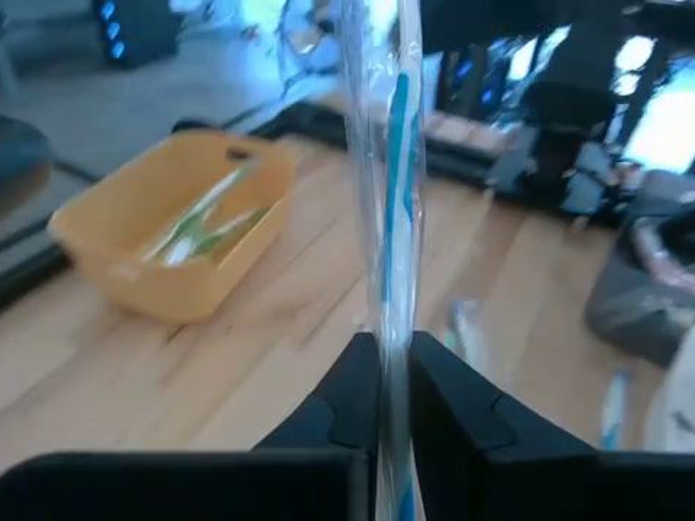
3D distance between the spot at pixel (64, 100) and the spot at pixel (390, 267): 3.42 metres.
the spot at pixel (89, 311) z distance from camera: 0.41 metres.
the spot at pixel (281, 55) → the spot at pixel (161, 109) length: 1.00 metres.
depth of the spot at pixel (116, 407): 0.34 metres.
lens-to-spot at pixel (281, 55) distance: 3.35 metres.
viewer distance to the spot at pixel (161, 109): 2.82 metres.
the spot at pixel (131, 60) camera range: 3.29 metres.
